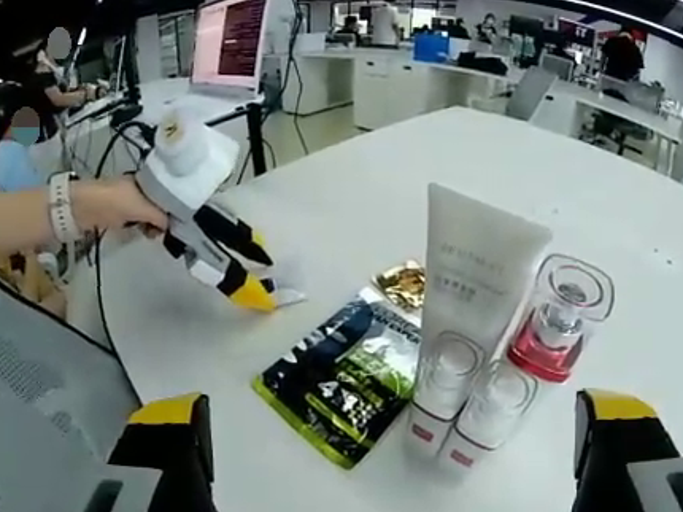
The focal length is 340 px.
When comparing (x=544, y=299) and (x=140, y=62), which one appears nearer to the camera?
(x=544, y=299)

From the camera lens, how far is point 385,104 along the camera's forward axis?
269.2 cm

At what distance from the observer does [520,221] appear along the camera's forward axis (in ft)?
0.40

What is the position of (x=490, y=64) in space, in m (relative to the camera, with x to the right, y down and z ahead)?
(1.055, -1.439, 2.029)

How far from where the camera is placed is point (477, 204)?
135 mm

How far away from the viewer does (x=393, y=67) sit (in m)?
2.46

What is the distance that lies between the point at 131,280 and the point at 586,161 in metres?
0.99

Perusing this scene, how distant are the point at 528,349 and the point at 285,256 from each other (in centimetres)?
32.4

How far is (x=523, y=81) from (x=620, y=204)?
170.7cm

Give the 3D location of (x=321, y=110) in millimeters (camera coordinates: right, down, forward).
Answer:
(-272, -1679, 3658)

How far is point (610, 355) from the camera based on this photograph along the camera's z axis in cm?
25.1

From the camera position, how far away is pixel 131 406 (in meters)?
0.26

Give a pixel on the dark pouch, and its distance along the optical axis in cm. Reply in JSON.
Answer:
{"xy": [339, 376], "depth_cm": 27.7}

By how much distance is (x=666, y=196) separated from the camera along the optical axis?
0.53 m

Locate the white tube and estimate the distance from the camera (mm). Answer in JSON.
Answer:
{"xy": [470, 304], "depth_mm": 153}

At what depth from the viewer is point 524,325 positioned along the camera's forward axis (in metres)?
0.14

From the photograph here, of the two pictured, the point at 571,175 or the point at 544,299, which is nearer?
the point at 544,299

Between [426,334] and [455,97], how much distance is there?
2.97 meters

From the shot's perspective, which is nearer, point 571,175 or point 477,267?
point 477,267
